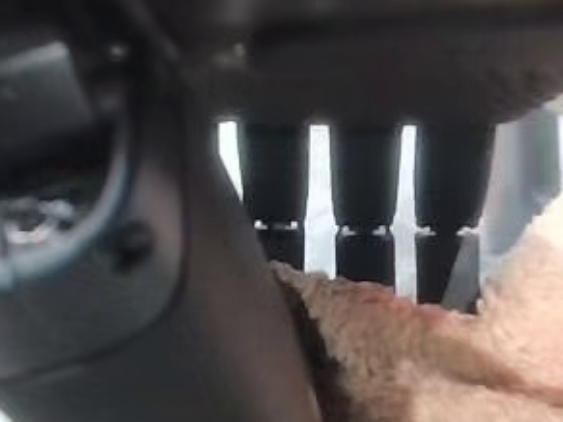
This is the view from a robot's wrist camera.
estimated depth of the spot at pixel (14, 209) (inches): 2.1
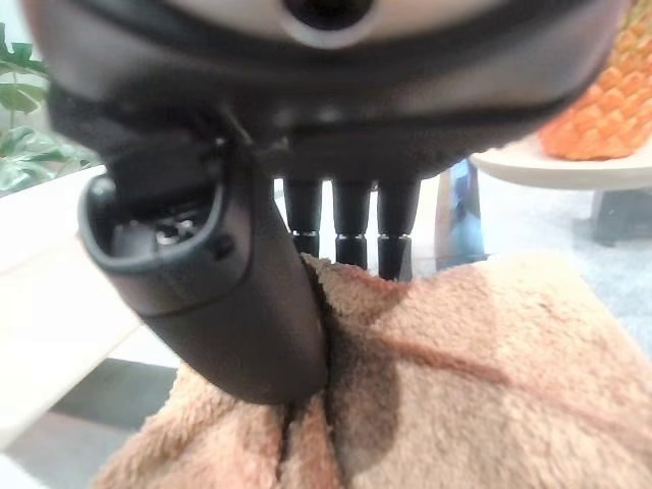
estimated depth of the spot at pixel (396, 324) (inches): 2.9
